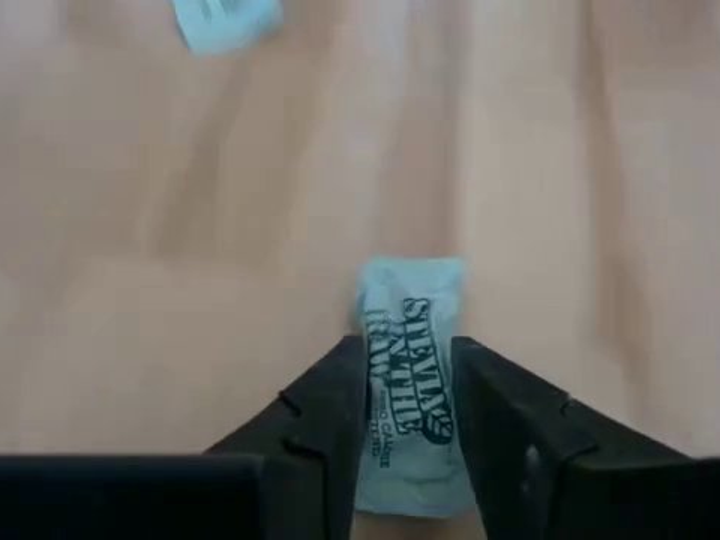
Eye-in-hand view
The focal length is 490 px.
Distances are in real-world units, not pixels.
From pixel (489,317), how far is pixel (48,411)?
Approx. 9.4 cm
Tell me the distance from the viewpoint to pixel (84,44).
Approx. 14.2 cm
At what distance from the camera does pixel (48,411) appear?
Approx. 9.4 cm
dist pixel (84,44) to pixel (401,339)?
Approx. 12.7 cm
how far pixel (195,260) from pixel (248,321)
Approx. 2.0 cm
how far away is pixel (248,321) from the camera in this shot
Approx. 10.6 cm
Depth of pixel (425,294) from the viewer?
Approx. 10.7 cm
